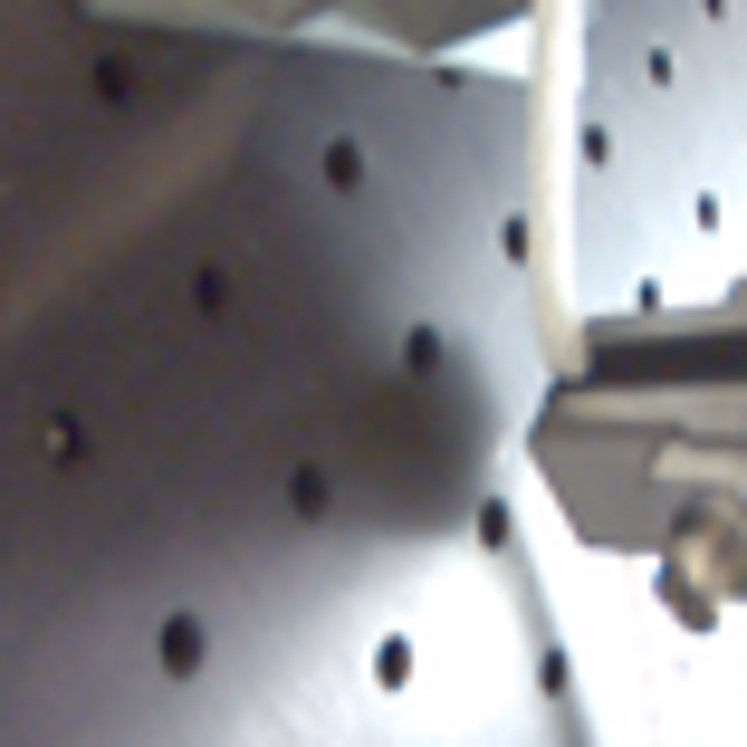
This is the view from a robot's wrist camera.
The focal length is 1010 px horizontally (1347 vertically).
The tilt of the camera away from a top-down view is 37°.
